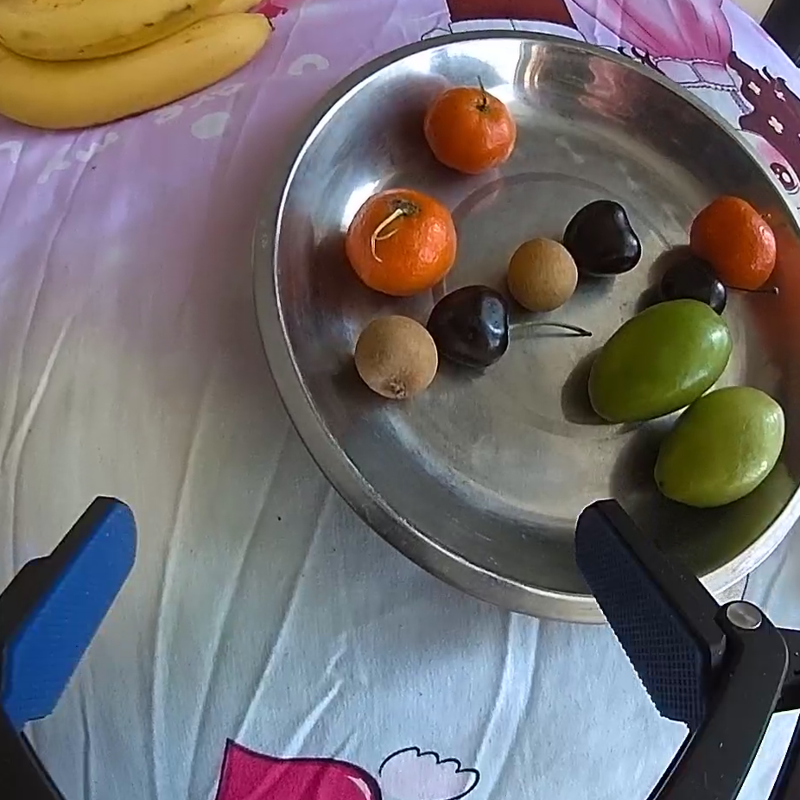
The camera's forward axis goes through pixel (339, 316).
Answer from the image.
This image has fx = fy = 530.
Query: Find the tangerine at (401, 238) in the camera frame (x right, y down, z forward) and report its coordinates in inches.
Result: (0.7, -1.5, 7.2)
